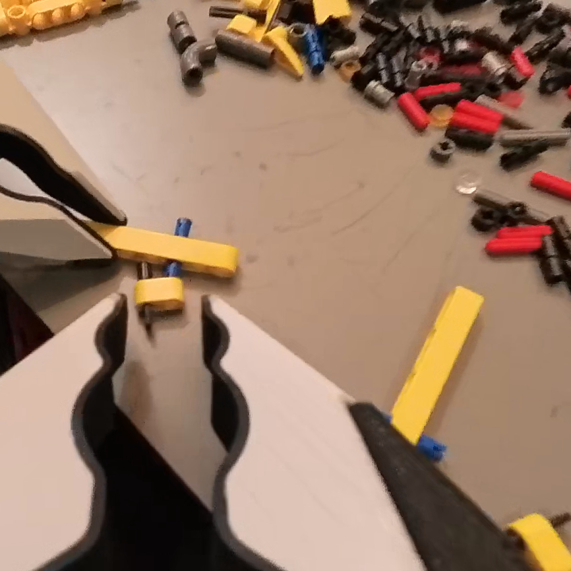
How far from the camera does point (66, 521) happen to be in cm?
6.5

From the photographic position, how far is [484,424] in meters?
0.16

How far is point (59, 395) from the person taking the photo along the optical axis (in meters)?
0.09

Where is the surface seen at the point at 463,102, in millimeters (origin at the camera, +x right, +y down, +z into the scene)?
(60, -64, 225)

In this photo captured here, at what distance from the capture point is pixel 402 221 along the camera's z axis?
0.20 meters

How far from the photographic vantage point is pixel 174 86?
0.709ft

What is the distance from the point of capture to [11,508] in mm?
65

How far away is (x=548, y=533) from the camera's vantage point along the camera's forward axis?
14.3 cm

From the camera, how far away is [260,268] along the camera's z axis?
17.9 centimetres

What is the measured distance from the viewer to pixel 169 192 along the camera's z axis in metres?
0.19
